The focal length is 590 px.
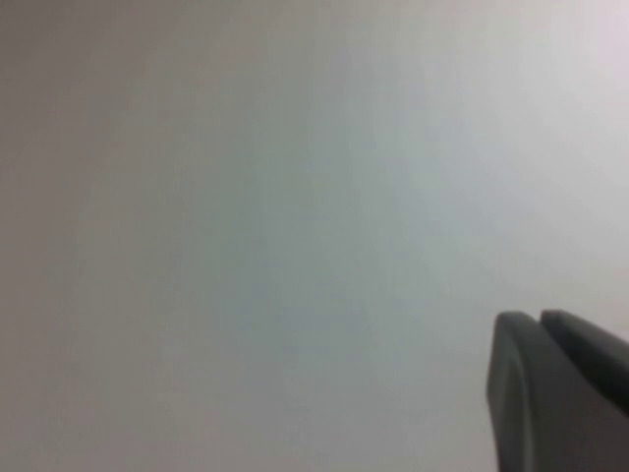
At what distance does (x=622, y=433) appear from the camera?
0.146 ft

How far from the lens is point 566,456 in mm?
47

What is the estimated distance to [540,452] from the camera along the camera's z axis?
4.5 centimetres

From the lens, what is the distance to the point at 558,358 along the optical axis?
8.1 centimetres

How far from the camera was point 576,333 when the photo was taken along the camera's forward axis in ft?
0.310

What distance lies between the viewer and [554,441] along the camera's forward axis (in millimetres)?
45

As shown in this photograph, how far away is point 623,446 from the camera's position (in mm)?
45

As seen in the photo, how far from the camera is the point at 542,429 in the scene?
0.154ft
